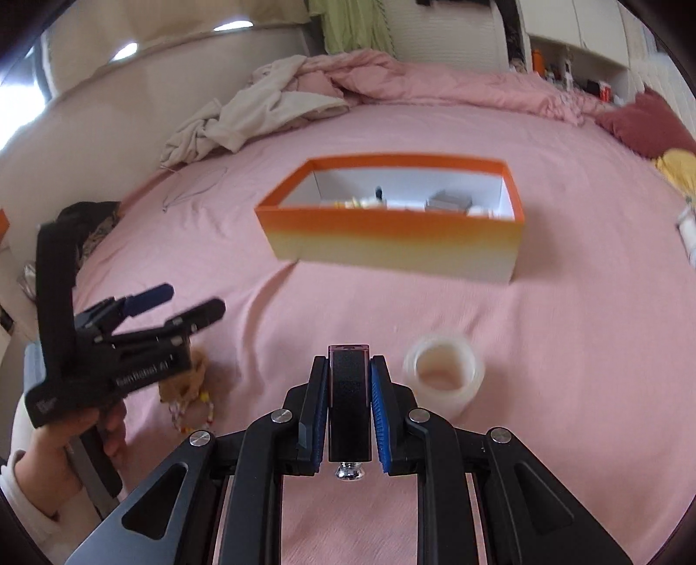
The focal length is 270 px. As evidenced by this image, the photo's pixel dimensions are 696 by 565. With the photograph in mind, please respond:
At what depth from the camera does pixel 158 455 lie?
145 millimetres

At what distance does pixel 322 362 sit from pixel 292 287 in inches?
5.89

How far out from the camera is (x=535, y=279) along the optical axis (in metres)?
0.187

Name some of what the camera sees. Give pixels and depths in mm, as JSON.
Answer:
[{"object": "bed", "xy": [565, 326], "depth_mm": 153}, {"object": "small dark bottle", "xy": [349, 404], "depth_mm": 96}, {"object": "orange box", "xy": [391, 243], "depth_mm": 210}]

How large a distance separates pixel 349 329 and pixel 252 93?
0.925 metres

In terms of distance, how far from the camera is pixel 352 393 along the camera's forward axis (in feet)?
0.322

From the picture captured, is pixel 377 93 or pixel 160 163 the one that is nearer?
pixel 160 163

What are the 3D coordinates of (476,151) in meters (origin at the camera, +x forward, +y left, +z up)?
(0.379, -0.227, 0.252)

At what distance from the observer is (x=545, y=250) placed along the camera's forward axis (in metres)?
0.204

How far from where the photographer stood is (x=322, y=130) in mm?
660

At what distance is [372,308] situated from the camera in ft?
0.684

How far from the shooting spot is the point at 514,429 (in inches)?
4.80

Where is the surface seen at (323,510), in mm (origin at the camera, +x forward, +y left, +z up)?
(115, 14, -122)

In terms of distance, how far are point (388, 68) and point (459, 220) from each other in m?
1.091

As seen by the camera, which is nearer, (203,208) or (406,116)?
(203,208)

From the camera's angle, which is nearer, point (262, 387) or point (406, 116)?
point (262, 387)

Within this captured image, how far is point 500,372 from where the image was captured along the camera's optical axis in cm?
14.9

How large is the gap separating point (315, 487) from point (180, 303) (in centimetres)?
24.7
